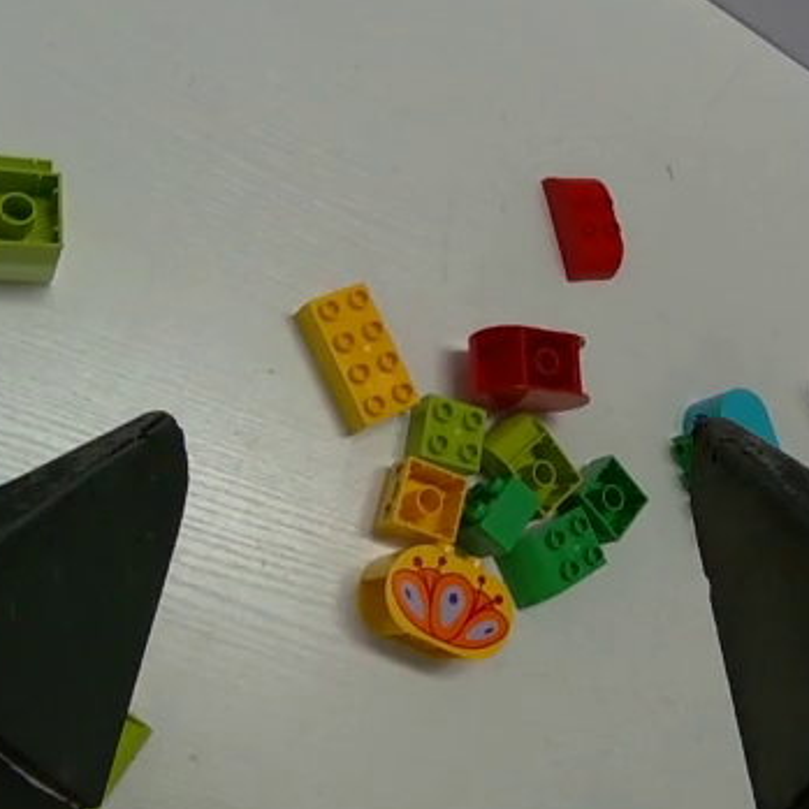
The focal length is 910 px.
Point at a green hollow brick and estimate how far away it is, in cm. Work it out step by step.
Pixel: (12, 191)
Edge pixels: (13, 280), (17, 158)
Size in the image = √((17 - 13)² + (280 - 158)²) = 122 px
Actual size ≈ 5.0 cm
Depth = focal length · actual size / size in the image = 910 · 5.0 / 122 = 37.3 cm
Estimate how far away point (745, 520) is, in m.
0.12
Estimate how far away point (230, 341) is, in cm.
41.1
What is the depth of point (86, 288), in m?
0.39
